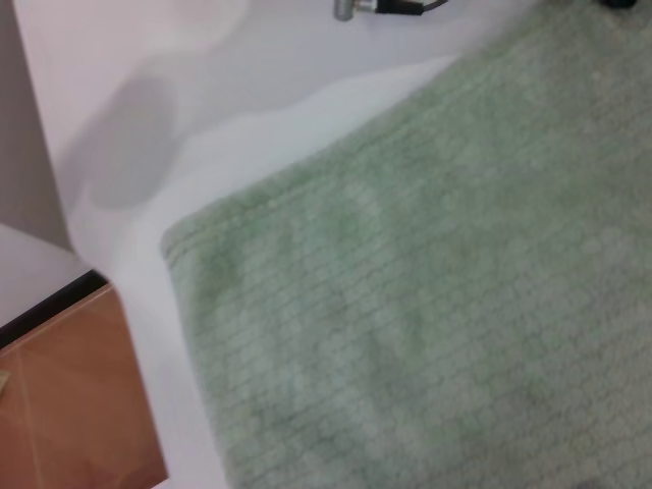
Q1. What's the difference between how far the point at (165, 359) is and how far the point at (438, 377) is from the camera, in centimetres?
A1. 5.8 centimetres.

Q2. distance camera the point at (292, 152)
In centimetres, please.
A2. 34.5 centimetres.

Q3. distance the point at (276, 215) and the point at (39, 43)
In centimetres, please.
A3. 26.4 centimetres.

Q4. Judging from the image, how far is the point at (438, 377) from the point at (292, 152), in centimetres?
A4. 14.8 centimetres.

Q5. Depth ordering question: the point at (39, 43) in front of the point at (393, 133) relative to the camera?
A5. No.

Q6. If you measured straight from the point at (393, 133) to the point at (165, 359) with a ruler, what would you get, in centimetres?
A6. 17.1 centimetres.

